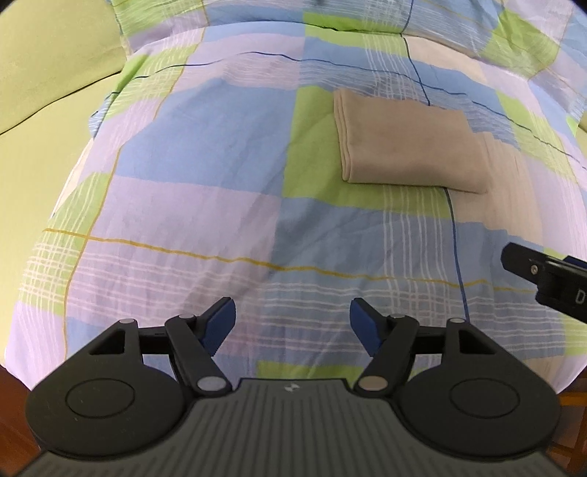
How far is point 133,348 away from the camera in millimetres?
67

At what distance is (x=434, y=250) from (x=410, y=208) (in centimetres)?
4.5

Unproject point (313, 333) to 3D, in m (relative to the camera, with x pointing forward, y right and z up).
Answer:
(0.173, 0.014, -0.062)

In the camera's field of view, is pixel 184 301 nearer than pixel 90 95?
Yes

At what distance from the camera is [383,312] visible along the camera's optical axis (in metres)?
0.190

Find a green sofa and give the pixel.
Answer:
[44,110]

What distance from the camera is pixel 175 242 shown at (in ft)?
0.663

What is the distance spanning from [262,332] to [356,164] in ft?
0.543

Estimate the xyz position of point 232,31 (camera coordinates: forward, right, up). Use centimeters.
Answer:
(33.5, -9.7, 33.5)

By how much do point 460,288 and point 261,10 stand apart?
1.587 ft

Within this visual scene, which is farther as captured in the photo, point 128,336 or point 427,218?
point 427,218

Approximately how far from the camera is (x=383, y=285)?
202 mm

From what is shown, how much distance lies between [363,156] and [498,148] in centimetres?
21.8

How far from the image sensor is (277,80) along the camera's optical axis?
0.929 ft

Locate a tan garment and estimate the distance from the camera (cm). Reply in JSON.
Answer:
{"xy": [407, 147], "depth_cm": 24.9}

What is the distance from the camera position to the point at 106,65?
34.3cm

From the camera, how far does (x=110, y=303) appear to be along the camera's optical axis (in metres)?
0.169

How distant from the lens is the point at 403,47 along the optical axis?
337 millimetres

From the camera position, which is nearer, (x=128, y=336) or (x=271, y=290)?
(x=128, y=336)
